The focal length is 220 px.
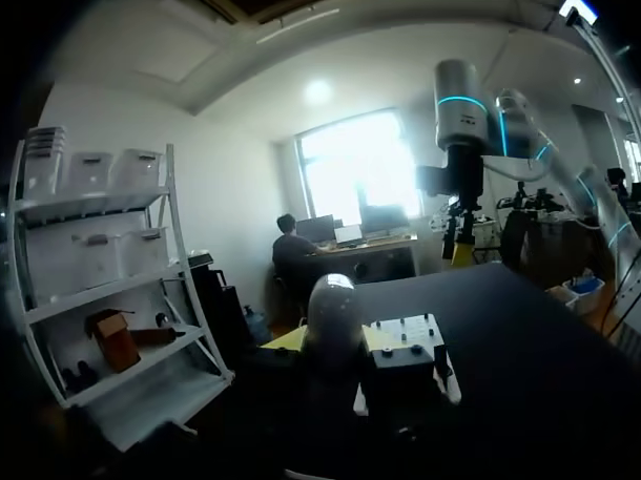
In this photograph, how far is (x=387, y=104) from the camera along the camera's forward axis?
259.4 cm

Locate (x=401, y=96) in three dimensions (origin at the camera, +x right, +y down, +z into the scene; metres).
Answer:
(1.060, -1.950, 2.369)

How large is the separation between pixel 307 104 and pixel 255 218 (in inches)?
63.25

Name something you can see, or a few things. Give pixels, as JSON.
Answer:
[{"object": "case", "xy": [333, 312]}]

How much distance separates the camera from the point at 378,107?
2667mm

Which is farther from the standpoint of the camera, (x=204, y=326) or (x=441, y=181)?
(x=204, y=326)

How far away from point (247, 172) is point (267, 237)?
893mm

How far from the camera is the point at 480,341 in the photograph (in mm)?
300

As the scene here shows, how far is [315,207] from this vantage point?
336.4 centimetres

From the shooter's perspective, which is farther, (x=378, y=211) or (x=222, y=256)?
(x=378, y=211)

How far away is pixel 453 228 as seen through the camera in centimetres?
32.0

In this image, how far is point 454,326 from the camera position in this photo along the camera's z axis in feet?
1.29

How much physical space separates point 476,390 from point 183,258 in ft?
4.64

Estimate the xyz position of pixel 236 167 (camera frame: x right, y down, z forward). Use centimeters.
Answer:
(-103.6, -89.1, 249.0)

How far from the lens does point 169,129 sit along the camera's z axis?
5.268ft

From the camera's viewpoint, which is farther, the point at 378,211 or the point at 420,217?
the point at 378,211

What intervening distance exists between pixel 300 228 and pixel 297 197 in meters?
0.68

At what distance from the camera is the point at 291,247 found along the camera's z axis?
88.93 inches
